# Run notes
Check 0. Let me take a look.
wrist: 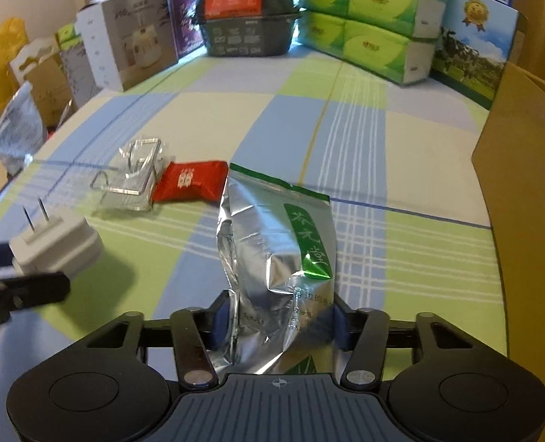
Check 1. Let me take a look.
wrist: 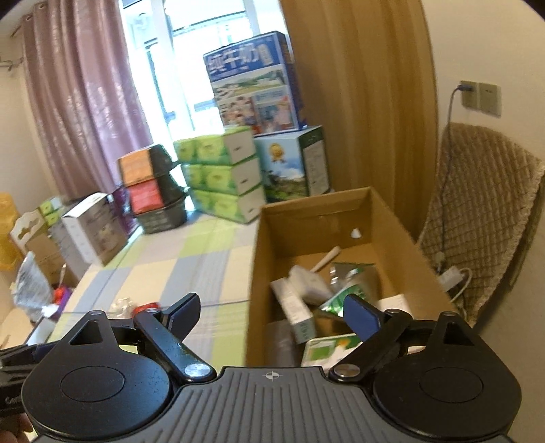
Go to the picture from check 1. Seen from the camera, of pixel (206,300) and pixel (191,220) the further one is pixel (191,220).
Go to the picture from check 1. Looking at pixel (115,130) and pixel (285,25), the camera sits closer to pixel (285,25).
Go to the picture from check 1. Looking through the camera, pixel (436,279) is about 23.7 cm away.
